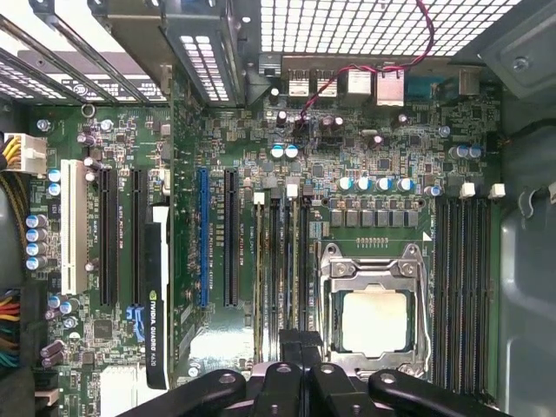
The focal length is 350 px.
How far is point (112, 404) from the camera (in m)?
0.22
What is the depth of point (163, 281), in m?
0.16
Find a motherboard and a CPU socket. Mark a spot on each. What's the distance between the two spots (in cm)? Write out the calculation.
Motherboard: at (325, 221), depth ≈ 23.4 cm
CPU socket: at (373, 329), depth ≈ 22.9 cm
Gap across the image ≈ 7.9 cm
Depth gap = 23.4 − 22.9 = 0.5 cm
Distance = √(gap across the image² + depth gap²) = √(7.9² + 0.5²) = 7.9 cm
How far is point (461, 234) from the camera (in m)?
0.23
